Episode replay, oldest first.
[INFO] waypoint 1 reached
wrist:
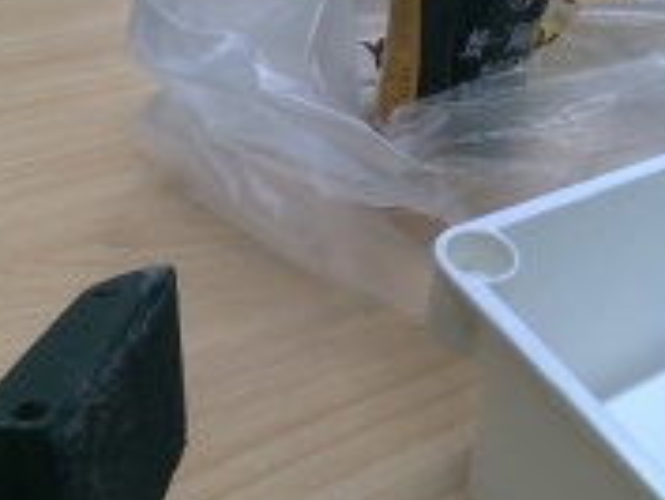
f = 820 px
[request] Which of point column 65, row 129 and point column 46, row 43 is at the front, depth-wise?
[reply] point column 65, row 129
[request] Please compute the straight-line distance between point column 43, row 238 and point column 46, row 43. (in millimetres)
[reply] 146
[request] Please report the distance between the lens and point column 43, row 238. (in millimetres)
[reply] 293
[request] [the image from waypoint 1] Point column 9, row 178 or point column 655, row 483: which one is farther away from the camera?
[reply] point column 9, row 178
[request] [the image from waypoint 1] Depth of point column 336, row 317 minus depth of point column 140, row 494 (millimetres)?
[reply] 187
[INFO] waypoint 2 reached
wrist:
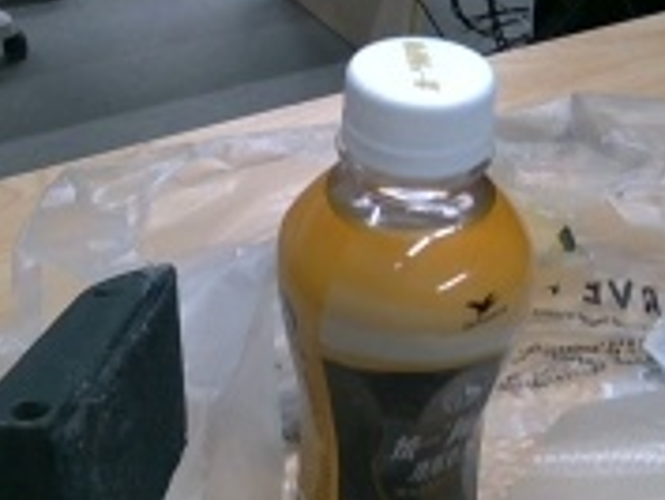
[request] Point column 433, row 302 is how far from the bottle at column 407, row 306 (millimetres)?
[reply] 5
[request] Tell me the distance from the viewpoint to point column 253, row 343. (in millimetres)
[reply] 225
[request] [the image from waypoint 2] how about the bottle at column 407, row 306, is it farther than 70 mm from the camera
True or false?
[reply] True
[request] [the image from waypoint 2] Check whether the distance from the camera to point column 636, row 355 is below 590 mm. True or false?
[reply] True
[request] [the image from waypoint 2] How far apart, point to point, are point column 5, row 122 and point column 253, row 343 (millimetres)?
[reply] 1531
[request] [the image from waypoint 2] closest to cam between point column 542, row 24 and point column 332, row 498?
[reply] point column 332, row 498
